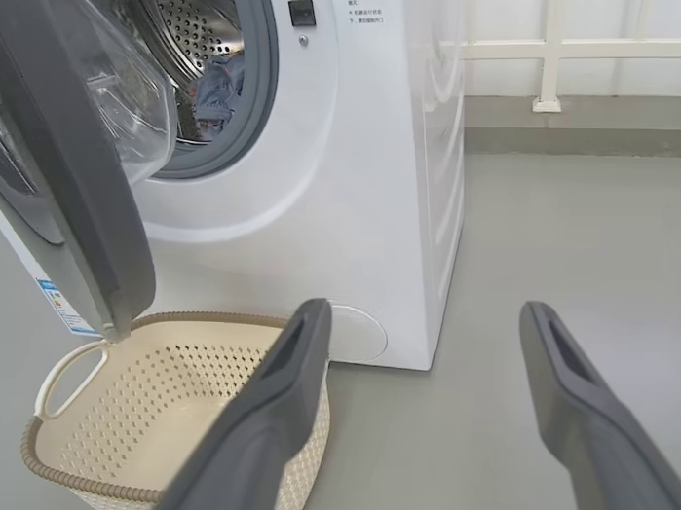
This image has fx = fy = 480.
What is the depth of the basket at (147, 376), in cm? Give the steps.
Physical size ≈ 21.7 cm
Edges: (67, 486), (195, 312)
Size in the image = √((195 − 67)² + (486 − 312)²) = 216 px
Distance from the camera = focal length × physical size ÷ size in the image = 480 × 21.7 ÷ 216 = 48.2 cm
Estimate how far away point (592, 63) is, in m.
1.246
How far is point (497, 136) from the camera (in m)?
1.217
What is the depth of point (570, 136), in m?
1.202
